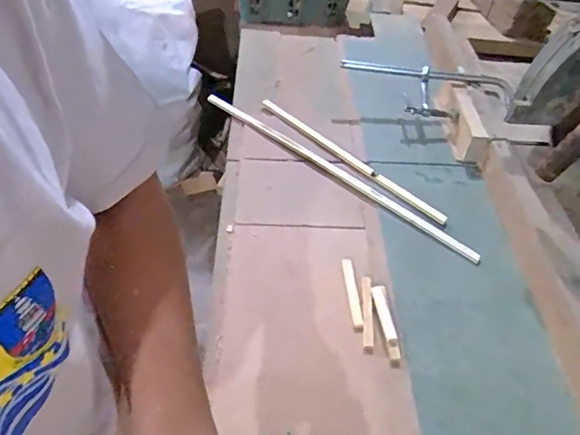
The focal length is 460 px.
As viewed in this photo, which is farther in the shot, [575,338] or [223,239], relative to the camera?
[223,239]

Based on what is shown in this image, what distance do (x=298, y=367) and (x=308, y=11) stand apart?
125.8cm

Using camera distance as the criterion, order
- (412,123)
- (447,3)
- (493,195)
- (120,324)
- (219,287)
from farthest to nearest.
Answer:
(447,3), (412,123), (493,195), (219,287), (120,324)

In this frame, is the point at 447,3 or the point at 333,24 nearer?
the point at 447,3

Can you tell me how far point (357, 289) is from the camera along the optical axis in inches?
25.47

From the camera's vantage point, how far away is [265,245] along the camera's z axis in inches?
27.81

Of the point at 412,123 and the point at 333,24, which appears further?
the point at 333,24

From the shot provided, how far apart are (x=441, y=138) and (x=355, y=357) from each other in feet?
1.610

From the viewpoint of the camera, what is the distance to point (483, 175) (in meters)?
0.801

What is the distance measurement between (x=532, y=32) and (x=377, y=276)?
1.089m

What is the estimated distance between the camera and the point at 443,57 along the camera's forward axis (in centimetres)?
110.8

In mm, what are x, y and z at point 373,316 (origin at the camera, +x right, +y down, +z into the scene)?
(114, 135, 621)

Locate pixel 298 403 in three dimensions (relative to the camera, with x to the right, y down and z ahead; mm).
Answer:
(11, 218, 547)

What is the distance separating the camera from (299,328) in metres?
0.616

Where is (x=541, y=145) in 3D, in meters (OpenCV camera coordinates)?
(0.430, -0.124, 0.752)

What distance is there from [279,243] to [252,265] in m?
0.055

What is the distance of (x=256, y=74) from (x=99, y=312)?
0.793m

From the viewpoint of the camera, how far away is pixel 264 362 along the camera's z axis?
0.586 meters

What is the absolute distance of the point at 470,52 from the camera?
105.3cm

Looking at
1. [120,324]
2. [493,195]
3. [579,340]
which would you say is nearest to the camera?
[120,324]

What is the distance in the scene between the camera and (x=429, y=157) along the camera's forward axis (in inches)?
32.83

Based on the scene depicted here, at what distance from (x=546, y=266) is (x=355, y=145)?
39.1 centimetres

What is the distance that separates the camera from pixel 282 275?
673 mm
